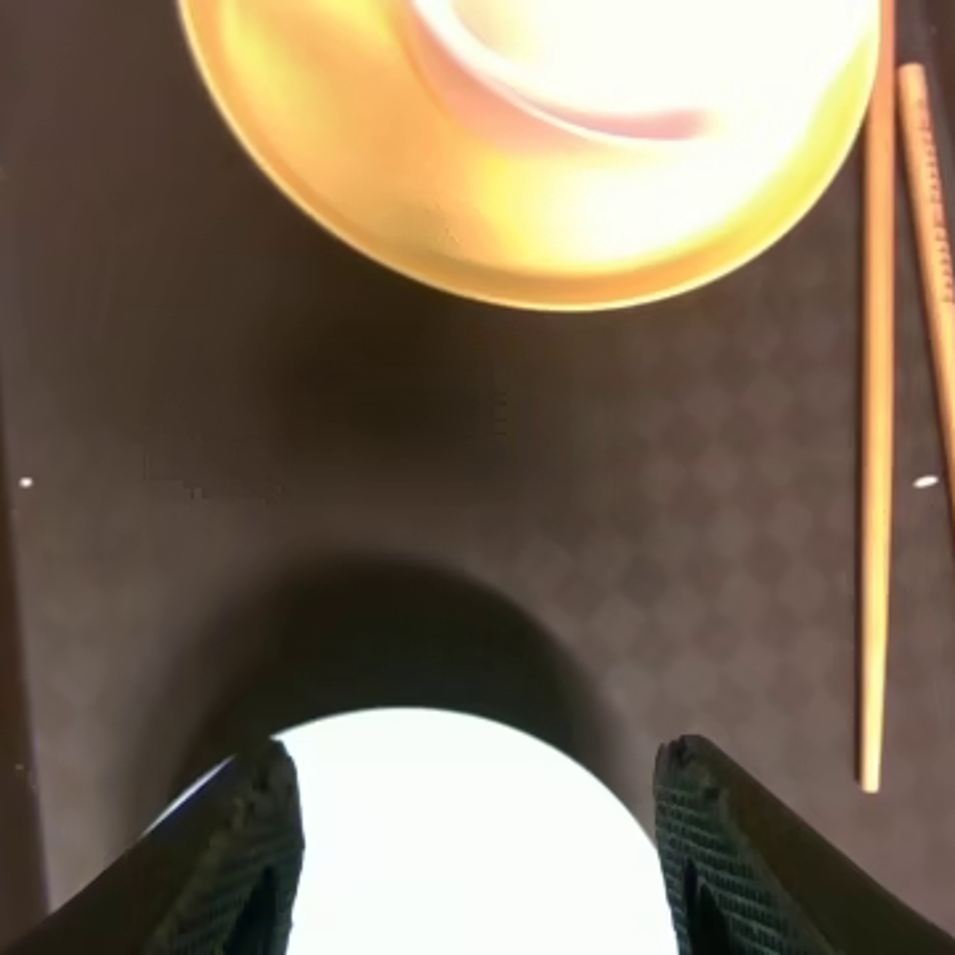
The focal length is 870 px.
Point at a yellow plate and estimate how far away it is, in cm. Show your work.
Location: (561, 229)
Opposite edges: (244, 145), (837, 171)
Size in pixels = sqrt((837 - 244)^2 + (171 - 145)^2) = 594 px
True size ≈ 15.1 cm
Distance = focal length * true size / size in pixels = 870 * 15.1 / 594 = 22.1 cm
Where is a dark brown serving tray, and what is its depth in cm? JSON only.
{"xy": [314, 489], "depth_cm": 21.6}
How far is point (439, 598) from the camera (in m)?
0.218
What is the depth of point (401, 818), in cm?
19.6
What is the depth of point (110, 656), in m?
0.204
